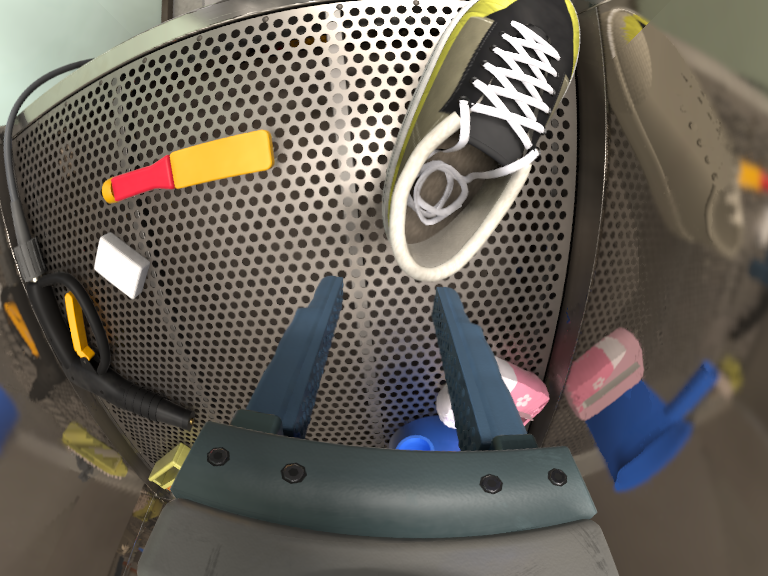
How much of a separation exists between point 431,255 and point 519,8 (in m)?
0.191

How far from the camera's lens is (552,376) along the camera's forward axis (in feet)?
1.131

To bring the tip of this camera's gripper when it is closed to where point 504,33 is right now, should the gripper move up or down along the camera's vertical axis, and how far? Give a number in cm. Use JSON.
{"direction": "up", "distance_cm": 16.4}

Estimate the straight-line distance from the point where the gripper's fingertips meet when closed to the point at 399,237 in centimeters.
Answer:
3.8

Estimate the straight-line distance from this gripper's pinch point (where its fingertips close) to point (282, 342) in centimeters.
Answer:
7.4

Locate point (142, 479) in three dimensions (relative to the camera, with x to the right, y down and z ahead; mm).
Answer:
(-452, 358, 414)

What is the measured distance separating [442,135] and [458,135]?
0.072 meters

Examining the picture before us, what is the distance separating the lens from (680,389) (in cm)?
14.9

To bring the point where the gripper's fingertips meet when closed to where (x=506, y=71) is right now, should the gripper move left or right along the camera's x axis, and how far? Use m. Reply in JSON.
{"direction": "right", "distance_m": 0.069}

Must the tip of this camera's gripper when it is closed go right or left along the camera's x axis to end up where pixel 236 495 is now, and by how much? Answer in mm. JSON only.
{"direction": "left", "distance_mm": 28}

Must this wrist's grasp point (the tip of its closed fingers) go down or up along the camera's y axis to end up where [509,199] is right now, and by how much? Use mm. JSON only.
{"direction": "up", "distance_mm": 58}

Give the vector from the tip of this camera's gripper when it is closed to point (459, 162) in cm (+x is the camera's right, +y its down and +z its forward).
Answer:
(5.5, -10.0, 6.2)

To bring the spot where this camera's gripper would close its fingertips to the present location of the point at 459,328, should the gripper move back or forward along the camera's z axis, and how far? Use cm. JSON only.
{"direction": "back", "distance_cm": 4.2}

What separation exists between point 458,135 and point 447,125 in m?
0.073

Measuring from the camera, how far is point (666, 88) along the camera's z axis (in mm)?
126

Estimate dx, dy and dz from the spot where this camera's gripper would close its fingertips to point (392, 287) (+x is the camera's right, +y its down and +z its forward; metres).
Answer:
(0.005, -0.005, 0.132)

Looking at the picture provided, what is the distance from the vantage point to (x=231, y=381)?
34.2cm

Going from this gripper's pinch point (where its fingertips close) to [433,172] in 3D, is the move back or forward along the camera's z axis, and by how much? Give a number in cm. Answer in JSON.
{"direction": "forward", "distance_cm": 6.5}

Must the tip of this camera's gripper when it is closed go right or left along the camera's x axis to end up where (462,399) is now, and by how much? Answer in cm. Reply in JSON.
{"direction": "right", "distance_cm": 2.3}

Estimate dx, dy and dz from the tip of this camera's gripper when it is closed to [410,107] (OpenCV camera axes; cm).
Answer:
(1.7, -13.5, 4.2)
